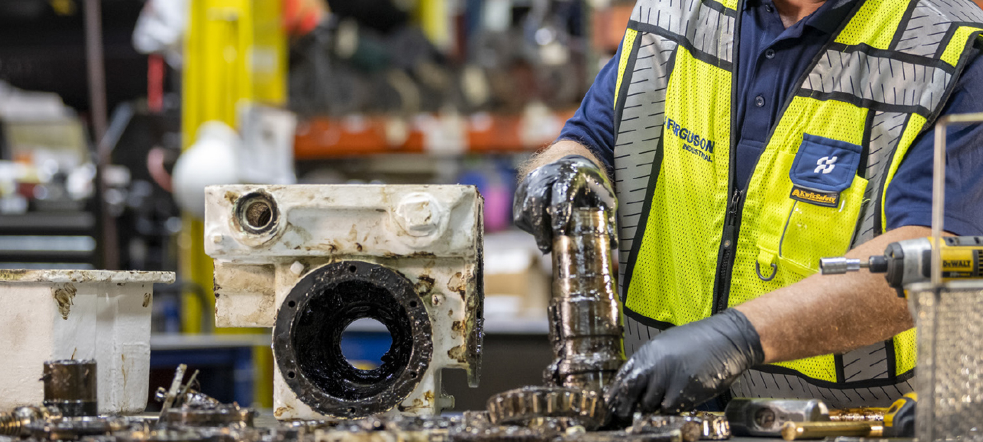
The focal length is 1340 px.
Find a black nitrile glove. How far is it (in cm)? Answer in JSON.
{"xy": [685, 365], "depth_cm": 166.0}
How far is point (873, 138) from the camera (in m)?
1.958
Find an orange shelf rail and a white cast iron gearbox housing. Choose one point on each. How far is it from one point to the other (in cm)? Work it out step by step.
Orange shelf rail: pixel (425, 133), depth ≈ 432.5 cm
White cast iron gearbox housing: pixel (348, 283), depth ≈ 178.2 cm
Difference across the image ≈ 36.5 cm
Depth difference = 432.5 − 178.2 = 254.3 cm
Distance = √(difference across the image² + depth difference²) = √(36.5² + 254.3²) = 256.9 cm
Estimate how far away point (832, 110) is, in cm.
197.7
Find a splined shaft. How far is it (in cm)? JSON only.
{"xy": [584, 303], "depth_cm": 167.0}
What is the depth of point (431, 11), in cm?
487.1
